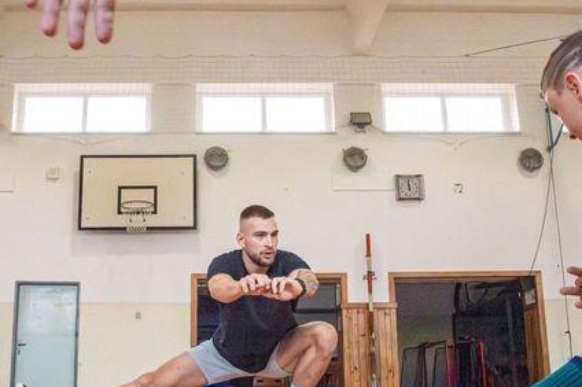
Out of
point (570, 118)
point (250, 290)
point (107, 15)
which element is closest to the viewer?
point (107, 15)

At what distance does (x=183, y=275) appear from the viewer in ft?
31.2

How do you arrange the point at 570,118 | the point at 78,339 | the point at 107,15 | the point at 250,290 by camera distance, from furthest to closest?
the point at 78,339 → the point at 250,290 → the point at 570,118 → the point at 107,15

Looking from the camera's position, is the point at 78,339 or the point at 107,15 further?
the point at 78,339

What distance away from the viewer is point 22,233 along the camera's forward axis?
955 centimetres

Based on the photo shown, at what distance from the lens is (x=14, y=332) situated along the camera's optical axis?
364 inches

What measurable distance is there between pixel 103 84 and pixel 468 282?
234 inches

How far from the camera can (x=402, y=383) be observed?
11.8 m

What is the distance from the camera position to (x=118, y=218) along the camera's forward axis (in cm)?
946

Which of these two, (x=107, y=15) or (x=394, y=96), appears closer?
(x=107, y=15)

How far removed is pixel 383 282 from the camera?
9606mm

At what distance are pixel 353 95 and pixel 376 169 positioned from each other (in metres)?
1.16

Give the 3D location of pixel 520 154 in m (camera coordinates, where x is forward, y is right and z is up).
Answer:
(10.21, 3.31, 0.56)

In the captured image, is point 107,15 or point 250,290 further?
point 250,290

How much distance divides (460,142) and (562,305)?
269cm

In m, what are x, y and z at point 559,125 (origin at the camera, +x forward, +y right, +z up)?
(10.56, 3.98, 1.00)

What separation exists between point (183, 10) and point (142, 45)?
2.80 feet

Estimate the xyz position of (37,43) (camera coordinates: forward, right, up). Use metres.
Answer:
(10.36, -3.70, 2.19)

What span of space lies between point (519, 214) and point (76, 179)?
6250 millimetres

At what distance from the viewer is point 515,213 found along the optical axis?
10018 millimetres

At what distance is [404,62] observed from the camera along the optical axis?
10544mm

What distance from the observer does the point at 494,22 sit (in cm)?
1089

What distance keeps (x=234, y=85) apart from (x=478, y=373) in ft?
19.2
